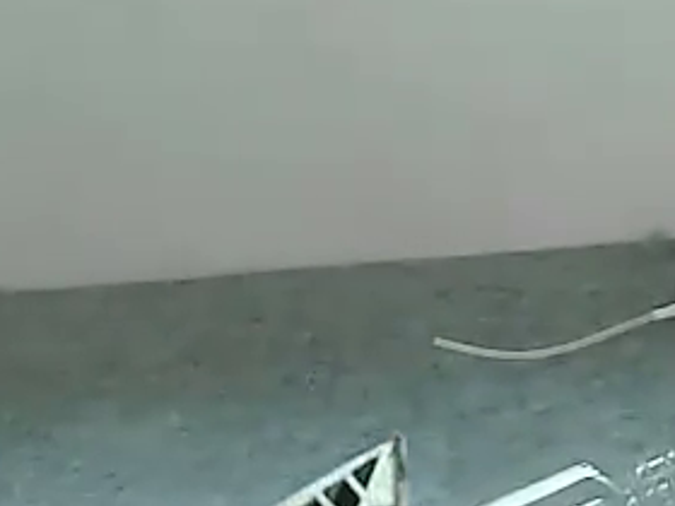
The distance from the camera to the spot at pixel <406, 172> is 50.4 centimetres.
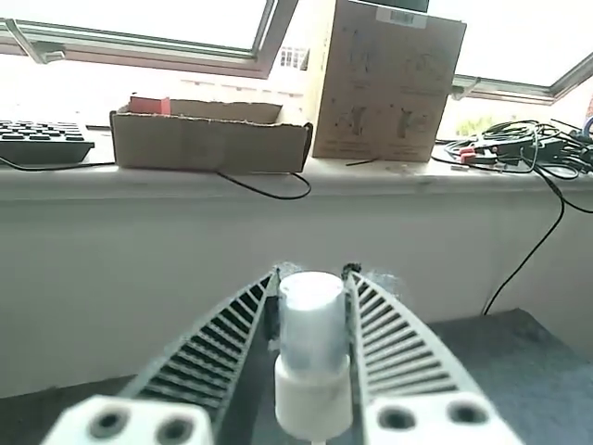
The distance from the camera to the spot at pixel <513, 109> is 96.2 centimetres.
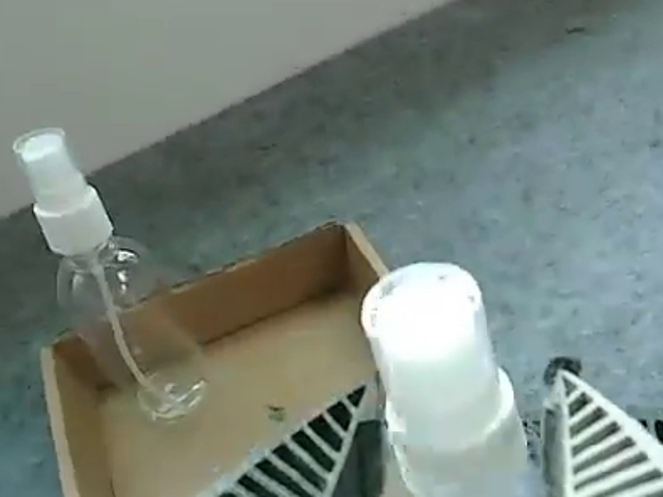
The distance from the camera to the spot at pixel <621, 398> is 32.2 centimetres.
